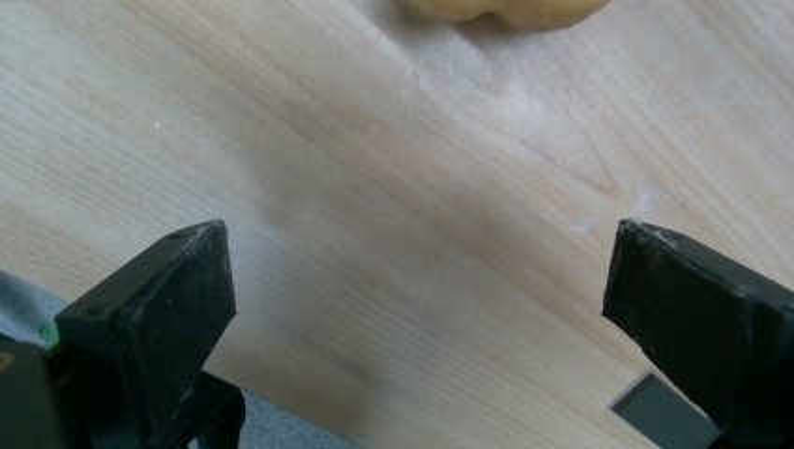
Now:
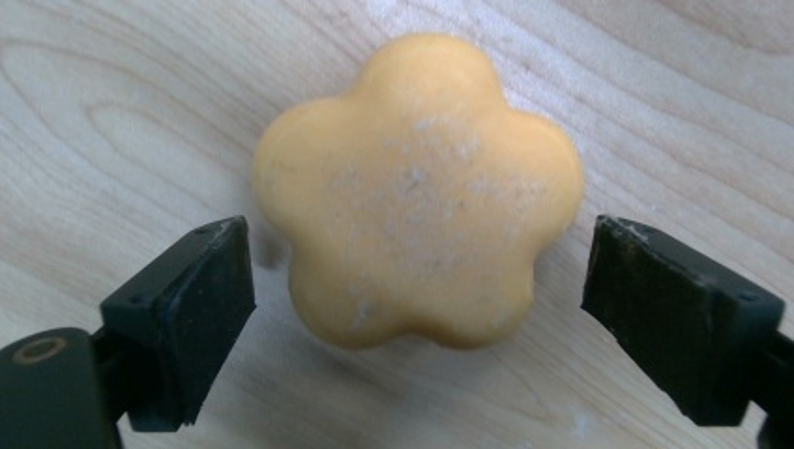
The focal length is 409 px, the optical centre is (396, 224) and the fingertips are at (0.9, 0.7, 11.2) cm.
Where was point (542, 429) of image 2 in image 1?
[606, 202]
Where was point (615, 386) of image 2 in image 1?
[679, 156]
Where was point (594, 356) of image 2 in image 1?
[662, 118]
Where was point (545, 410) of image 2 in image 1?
[611, 181]
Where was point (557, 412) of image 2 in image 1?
[622, 184]
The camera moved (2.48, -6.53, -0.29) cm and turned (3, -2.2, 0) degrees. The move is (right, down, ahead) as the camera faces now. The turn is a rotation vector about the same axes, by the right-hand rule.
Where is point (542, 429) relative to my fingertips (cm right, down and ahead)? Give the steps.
Match in image 1: (606, 202)
Lens distortion: small
With the camera's turn undone = (606, 202) rotated by (-3, 2.2, 0) degrees = (626, 223)
Shift in y = 223 - 429 = -206 px
Pixels from centre = 223 - 224 = -1 px
Depth = (focal length × move down - pixels from centre × move ahead) / shift = (409 × (-6.53) - (-1) × (-0.29)) / (-206) = (-2670.77 - 0.29) / (-206) = -2671.06 / (-206) = 13.0 cm
Right of the camera = (x - centre x) × depth / focal length = (542 - 396) × 13.0 / 409 = 4.6 cm
Down from the camera = (y - centre y) × depth / focal length = (429 - 224) × 13.0 / 409 = 6.5 cm
From the fingertips = (right, down, depth) - fingertips = (4.6, 6.5, 13.0) - (0.9, 0.7, 11.2) = (3.7, 5.8, 1.8) cm
Between the fingers? no
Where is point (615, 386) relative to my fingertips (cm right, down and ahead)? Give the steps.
Match in image 1: (679, 156)
Lens distortion: small
With the camera's turn undone = (679, 156) rotated by (-3, 2.2, 0) degrees = (701, 176)
Shift in y = 176 - 386 = -210 px
Pixels from centre = 176 - 224 = -48 px
Depth = (focal length × move down - pixels from centre × move ahead) / shift = (409 × (-6.53) - (-48) × (-0.29)) / (-210) = (-2670.77 - 13.92) / (-210) = -2684.69 / (-210) = 12.8 cm
Right of the camera = (x - centre x) × depth / focal length = (615 - 396) × 12.8 / 409 = 6.9 cm
Down from the camera = (y - centre y) × depth / focal length = (386 - 224) × 12.8 / 409 = 5.1 cm
From the fingertips = (right, down, depth) - fingertips = (6.9, 5.1, 12.8) - (0.9, 0.7, 11.2) = (6.0, 4.4, 1.6) cm
Between the fingers? no
